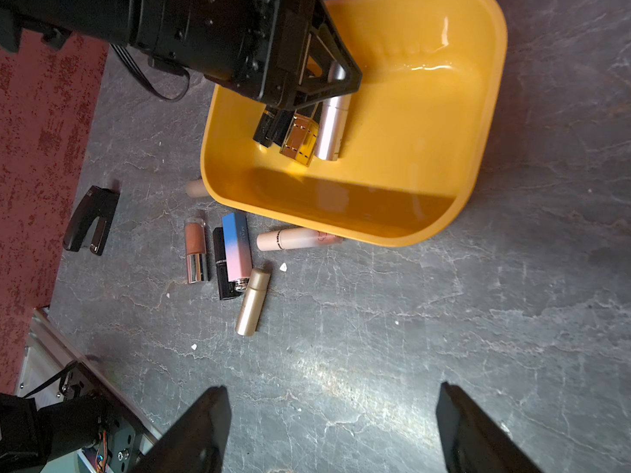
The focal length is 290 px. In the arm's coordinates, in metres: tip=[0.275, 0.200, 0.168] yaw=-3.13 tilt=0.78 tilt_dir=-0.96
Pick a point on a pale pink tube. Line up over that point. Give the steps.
Pale pink tube: pixel (298, 239)
Where the gripper would land: (427, 337)
Gap right in the picture ≈ -0.113 m
Gap up in the picture ≈ 0.078 m
Picture right, in the arm's axes = (cos(yaw), sin(yaw)) = (cos(-3.13), sin(-3.13)) = (-1.000, -0.012)
Picture up, in the arm's axes = (-sin(yaw), cos(yaw)) = (0.012, -1.000)
Move = gap right · picture right + gap up · picture up = -0.113 · (-1.000, -0.012) + 0.078 · (0.012, -1.000) = (0.114, -0.077) m
New position = tip + move = (0.275, 0.200) + (0.114, -0.077) = (0.389, 0.123) m
Length of the move = √(0.114² + (-0.077)²) = 0.138 m
Lined up before the move (within 0.02 m)? 0.138 ≥ 0.02, so no
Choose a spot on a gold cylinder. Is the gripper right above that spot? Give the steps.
Gold cylinder: pixel (253, 302)
Where the gripper would land: (427, 337)
Gap right in the picture ≈ -0.168 m
Gap up in the picture ≈ 0.021 m
Picture right, in the arm's axes = (cos(yaw), sin(yaw)) = (cos(-3.13), sin(-3.13)) = (-1.000, -0.012)
Picture up, in the arm's axes = (-sin(yaw), cos(yaw)) = (0.012, -1.000)
Move = gap right · picture right + gap up · picture up = -0.168 · (-1.000, -0.012) + 0.021 · (0.012, -1.000) = (0.168, -0.019) m
New position = tip + move = (0.275, 0.200) + (0.168, -0.019) = (0.443, 0.181) m
Length of the move = √(0.168² + (-0.019)²) = 0.169 m
Lined up (within 0.02 m)? 0.169 ≥ 0.02, so no
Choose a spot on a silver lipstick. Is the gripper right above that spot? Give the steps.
Silver lipstick: pixel (332, 120)
Where the gripper would land: (427, 337)
Gap right in the picture ≈ -0.071 m
Gap up in the picture ≈ 0.176 m
Picture right, in the arm's axes = (cos(yaw), sin(yaw)) = (cos(-3.13), sin(-3.13)) = (-1.000, -0.012)
Picture up, in the arm's axes = (-sin(yaw), cos(yaw)) = (0.012, -1.000)
Move = gap right · picture right + gap up · picture up = -0.071 · (-1.000, -0.012) + 0.176 · (0.012, -1.000) = (0.073, -0.175) m
New position = tip + move = (0.275, 0.200) + (0.073, -0.175) = (0.348, 0.025) m
Length of the move = √(0.073² + (-0.175)²) = 0.190 m
Lined up (within 0.02 m)? 0.190 ≥ 0.02, so no
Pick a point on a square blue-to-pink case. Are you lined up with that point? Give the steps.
Square blue-to-pink case: pixel (237, 250)
Where the gripper would land: (427, 337)
Gap right in the picture ≈ -0.189 m
Gap up in the picture ≈ 0.071 m
Picture right, in the arm's axes = (cos(yaw), sin(yaw)) = (cos(-3.13), sin(-3.13)) = (-1.000, -0.012)
Picture up, in the arm's axes = (-sin(yaw), cos(yaw)) = (0.012, -1.000)
Move = gap right · picture right + gap up · picture up = -0.189 · (-1.000, -0.012) + 0.071 · (0.012, -1.000) = (0.190, -0.069) m
New position = tip + move = (0.275, 0.200) + (0.190, -0.069) = (0.465, 0.131) m
Length of the move = √(0.190² + (-0.069)²) = 0.202 m
Lined up (within 0.02 m)? 0.202 ≥ 0.02, so no
